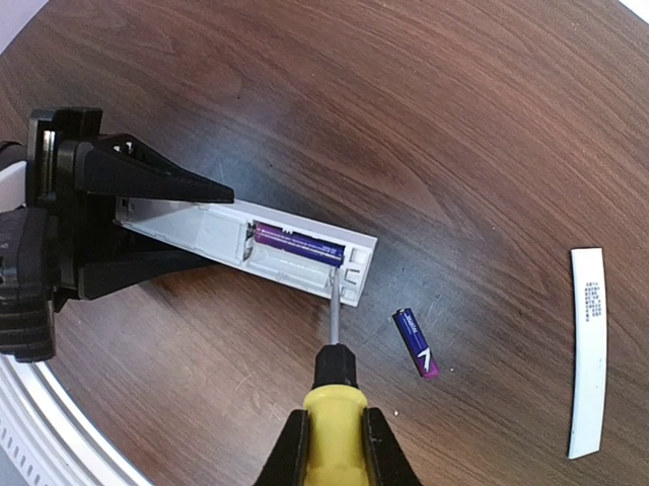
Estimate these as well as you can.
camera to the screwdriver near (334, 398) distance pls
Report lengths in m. Looks like 0.088 metres.
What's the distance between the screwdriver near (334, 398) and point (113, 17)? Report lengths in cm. Looks like 42.1 centimetres.
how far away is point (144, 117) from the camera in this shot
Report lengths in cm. The camera is 23.8 centimetres from point (144, 117).
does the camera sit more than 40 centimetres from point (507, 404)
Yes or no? no
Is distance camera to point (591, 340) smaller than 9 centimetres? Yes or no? no
